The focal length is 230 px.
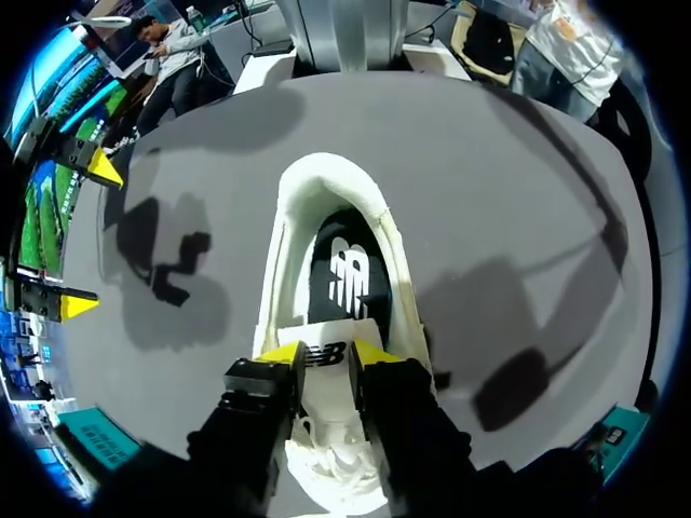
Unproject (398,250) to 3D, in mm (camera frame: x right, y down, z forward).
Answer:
(30, -4, 109)

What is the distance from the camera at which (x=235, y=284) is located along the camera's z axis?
8.29 inches

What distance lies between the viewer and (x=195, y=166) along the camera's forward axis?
0.250 metres

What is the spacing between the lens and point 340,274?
0.523 ft

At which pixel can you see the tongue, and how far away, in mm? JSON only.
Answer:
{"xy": [326, 353], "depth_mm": 112}

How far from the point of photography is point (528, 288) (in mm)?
175

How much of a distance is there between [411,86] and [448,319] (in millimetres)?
297

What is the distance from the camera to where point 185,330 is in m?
0.208

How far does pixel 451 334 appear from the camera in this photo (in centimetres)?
17.9

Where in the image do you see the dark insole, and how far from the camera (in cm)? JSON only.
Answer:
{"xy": [346, 271], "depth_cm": 15.8}

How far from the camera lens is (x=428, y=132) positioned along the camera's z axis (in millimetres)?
220

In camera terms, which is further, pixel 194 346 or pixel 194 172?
pixel 194 172

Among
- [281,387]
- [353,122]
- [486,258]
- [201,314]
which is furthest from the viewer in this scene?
[353,122]

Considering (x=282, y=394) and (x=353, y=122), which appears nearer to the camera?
(x=282, y=394)

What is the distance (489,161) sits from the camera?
0.205 meters

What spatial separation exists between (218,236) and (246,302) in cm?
8.0

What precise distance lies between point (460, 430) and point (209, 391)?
26.7 cm

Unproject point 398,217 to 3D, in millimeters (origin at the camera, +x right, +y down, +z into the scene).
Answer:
(57, -38, 205)

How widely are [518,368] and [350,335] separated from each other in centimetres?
20.2
